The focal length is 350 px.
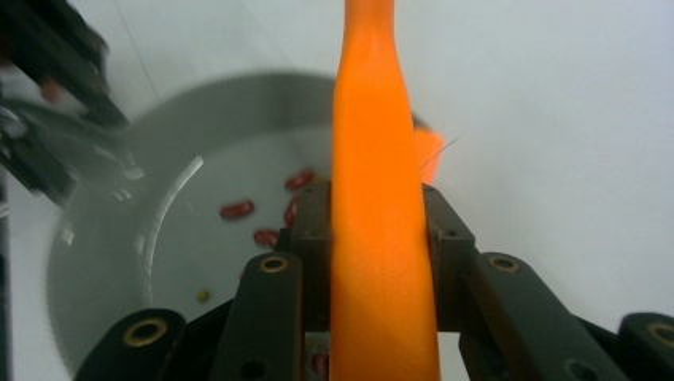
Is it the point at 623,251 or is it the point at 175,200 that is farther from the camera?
the point at 175,200

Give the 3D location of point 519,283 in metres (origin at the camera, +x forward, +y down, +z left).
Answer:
(0.065, 0.018, -0.035)

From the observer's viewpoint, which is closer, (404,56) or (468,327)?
(468,327)

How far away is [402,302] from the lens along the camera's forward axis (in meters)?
0.074

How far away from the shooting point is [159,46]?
270 millimetres

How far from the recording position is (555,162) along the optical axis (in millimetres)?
178

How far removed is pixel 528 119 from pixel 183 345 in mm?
202

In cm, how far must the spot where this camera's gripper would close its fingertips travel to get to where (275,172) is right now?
9.7

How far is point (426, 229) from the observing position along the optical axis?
83 millimetres

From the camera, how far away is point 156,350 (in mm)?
53

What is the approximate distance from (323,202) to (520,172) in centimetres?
13.0

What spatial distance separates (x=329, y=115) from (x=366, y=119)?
11.6 cm

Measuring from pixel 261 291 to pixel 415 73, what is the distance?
0.641 ft

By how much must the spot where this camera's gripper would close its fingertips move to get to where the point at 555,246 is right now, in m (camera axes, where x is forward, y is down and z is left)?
(0.045, 0.019, -0.091)

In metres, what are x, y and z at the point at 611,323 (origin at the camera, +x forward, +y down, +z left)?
(0.139, 0.054, -0.111)

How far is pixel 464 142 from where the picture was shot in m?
0.191

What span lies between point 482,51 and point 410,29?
5.2cm

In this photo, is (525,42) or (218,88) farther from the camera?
(525,42)

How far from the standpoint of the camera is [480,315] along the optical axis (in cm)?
6.9

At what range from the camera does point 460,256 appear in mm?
76

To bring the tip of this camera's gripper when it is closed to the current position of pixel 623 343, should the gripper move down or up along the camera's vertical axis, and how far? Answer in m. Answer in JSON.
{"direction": "down", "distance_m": 0.019}

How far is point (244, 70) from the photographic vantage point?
245 millimetres

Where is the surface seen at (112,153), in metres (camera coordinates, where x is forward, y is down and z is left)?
(0.175, -0.019, 0.115)

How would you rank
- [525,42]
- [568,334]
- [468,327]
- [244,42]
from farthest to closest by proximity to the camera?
1. [244,42]
2. [525,42]
3. [468,327]
4. [568,334]

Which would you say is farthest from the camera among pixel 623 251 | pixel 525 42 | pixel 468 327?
pixel 525 42

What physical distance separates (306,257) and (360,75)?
0.059m

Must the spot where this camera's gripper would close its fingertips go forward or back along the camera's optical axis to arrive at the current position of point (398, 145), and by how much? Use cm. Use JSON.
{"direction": "back", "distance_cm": 2.0}
